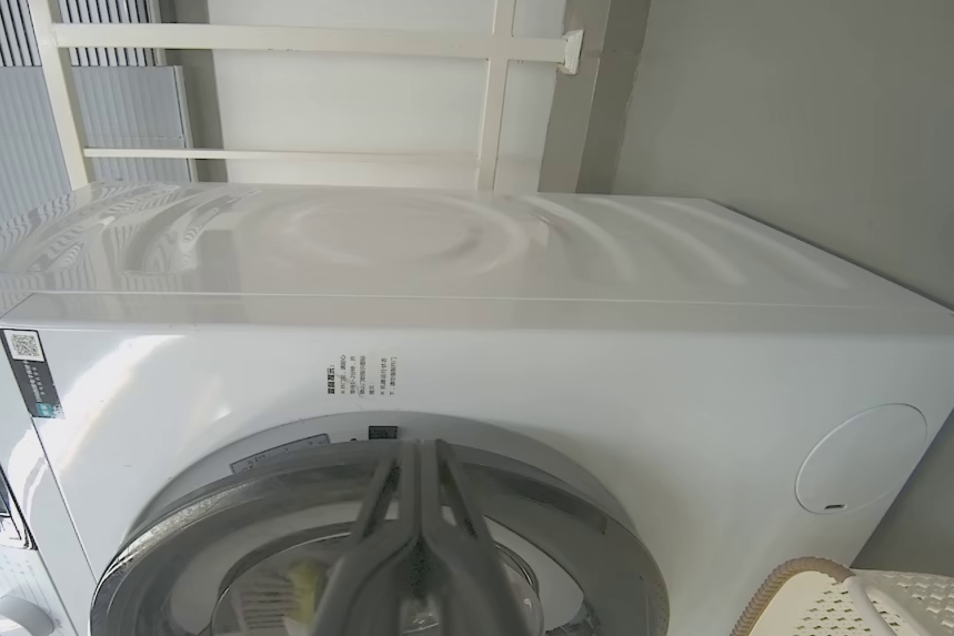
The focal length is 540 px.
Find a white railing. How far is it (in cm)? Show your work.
Pixel: (504, 49)
Opposite edges: (46, 78), (505, 78)
Size in pixels = 505 - 46 = 459 px
Real size ~ 75.4 cm
Depth = focal length * real size / size in pixels = 540 * 75.4 / 459 = 88.7 cm
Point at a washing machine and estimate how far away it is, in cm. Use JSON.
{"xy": [153, 365], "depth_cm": 34.3}
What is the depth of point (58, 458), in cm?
37.7
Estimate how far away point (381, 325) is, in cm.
33.6
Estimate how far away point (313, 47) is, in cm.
88.8
